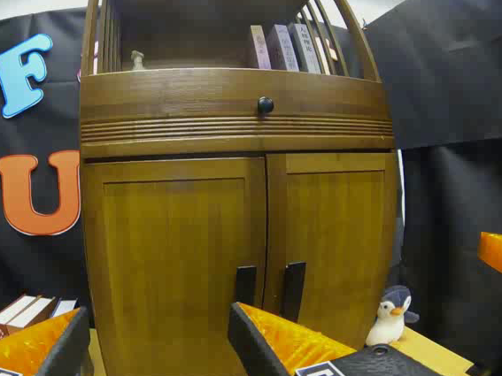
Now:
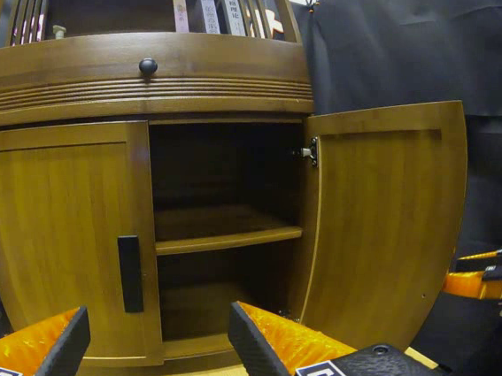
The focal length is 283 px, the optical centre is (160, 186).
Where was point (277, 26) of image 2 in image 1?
[333, 55]
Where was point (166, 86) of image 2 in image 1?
[279, 124]
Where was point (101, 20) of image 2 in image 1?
[175, 48]
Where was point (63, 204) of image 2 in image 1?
[180, 237]
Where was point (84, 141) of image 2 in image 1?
[206, 176]
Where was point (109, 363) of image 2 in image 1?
out of view
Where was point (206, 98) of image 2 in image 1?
[313, 137]
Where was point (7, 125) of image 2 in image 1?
[123, 156]
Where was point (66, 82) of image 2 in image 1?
[185, 116]
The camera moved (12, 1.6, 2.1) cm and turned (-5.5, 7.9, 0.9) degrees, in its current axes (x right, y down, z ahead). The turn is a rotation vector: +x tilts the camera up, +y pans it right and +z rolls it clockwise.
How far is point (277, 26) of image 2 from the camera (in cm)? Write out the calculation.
Same point in image 1: (333, 55)
Lens distortion: too large to triangulate
Depth by eye ≈ 91.0 cm
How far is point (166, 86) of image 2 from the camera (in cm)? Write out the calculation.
Same point in image 1: (279, 124)
Lens distortion: too large to triangulate
Depth by eye ≈ 40.0 cm
